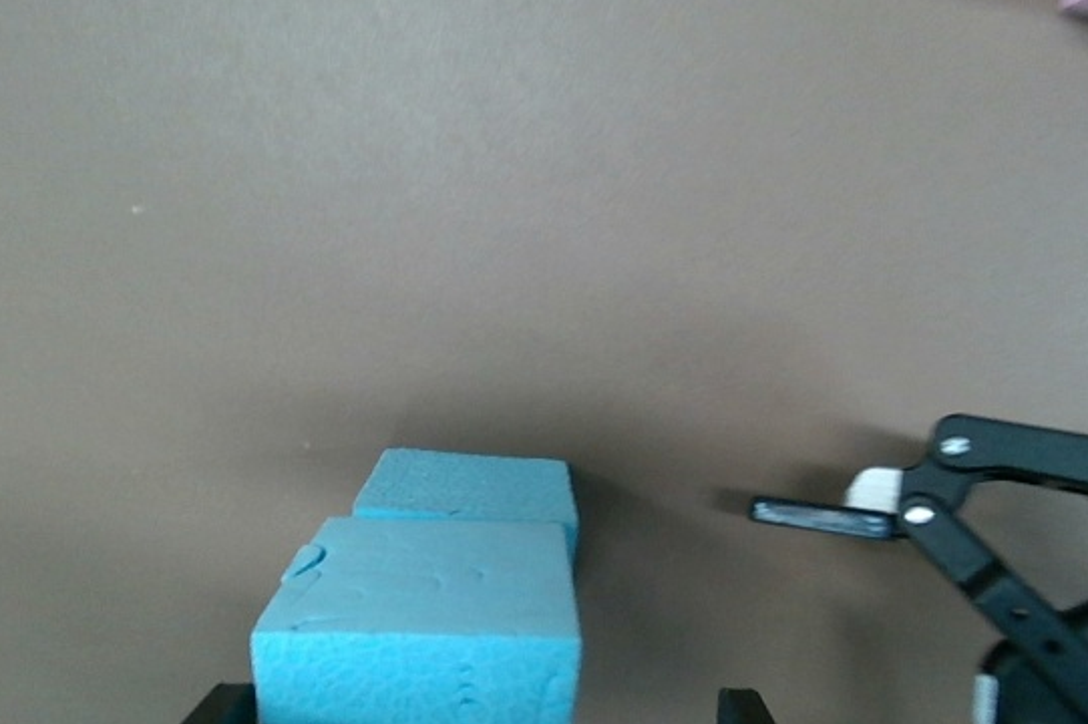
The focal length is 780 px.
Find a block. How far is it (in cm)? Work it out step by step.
Pixel: (419, 644)
Endpoints: (258, 700), (572, 700)
Span in pixels = 572 - 258 = 314 px
Physical span ≈ 5.5 cm
Distance from the camera = focal length × physical span / span in pixels = 780 × 5.5 / 314 = 13.7 cm
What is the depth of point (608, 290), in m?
0.245
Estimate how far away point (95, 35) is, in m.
0.223
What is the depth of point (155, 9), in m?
0.222
